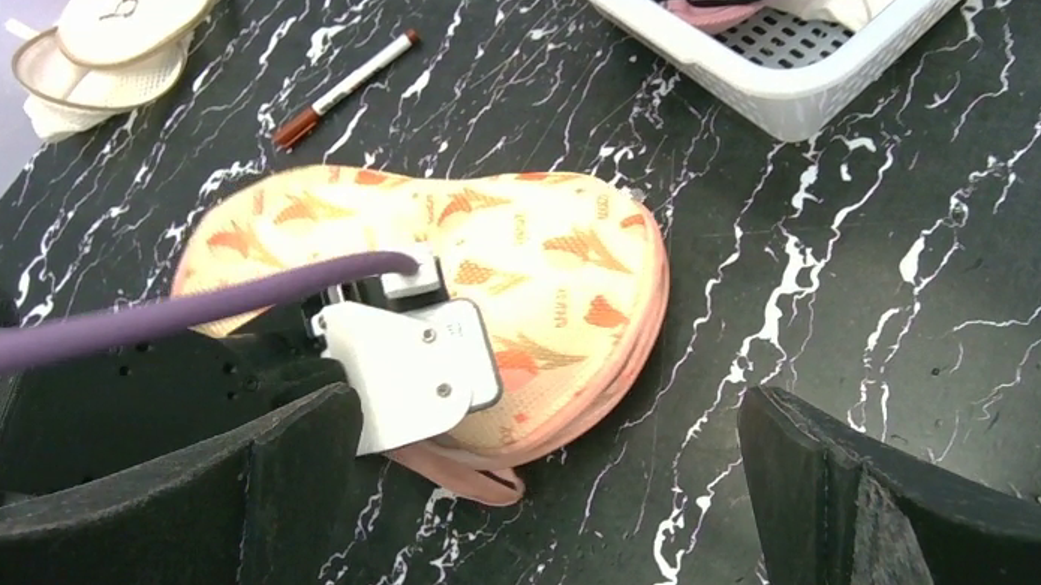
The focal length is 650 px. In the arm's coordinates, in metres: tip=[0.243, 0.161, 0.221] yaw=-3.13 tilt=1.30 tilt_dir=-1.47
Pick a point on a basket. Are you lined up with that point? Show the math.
Basket: at (796, 90)
Spot straight below the gripper: (692, 508)
Gap right in the image ≈ 0.075 m
Gap up in the image ≈ 0.155 m
Image right, in the arm's axes = (cos(yaw), sin(yaw)) = (cos(-3.13), sin(-3.13)) = (-1.000, -0.012)
Image up, in the arm's axes = (-sin(yaw), cos(yaw)) = (0.012, -1.000)
Move = gap right × image right + gap up × image up = 0.075 × (-1.000, -0.012) + 0.155 × (0.012, -1.000) = (-0.073, -0.156) m
New position = tip + move = (0.243, 0.161) + (-0.073, -0.156) = (0.170, 0.005) m
Distance to move = √((-0.073)² + (-0.156)²) = 0.172 m
Lined up (within 0.02 m)? 0.172 ≥ 0.02, so no
